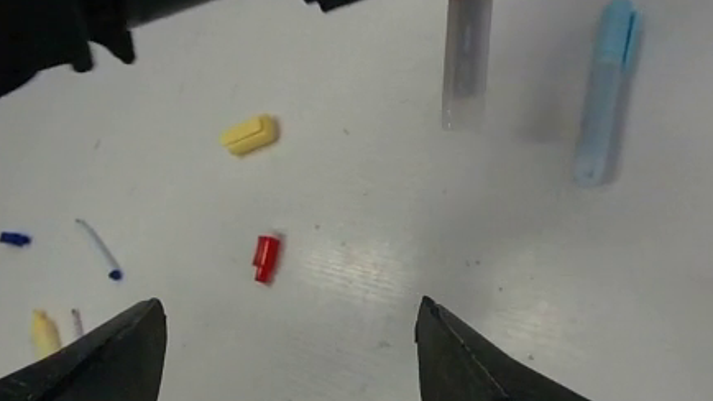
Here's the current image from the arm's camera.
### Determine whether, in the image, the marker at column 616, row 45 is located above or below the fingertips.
Above

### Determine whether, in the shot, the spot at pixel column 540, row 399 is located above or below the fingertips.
Below

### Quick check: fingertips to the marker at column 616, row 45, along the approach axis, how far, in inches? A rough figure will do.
10 in

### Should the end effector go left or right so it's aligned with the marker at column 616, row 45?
Right

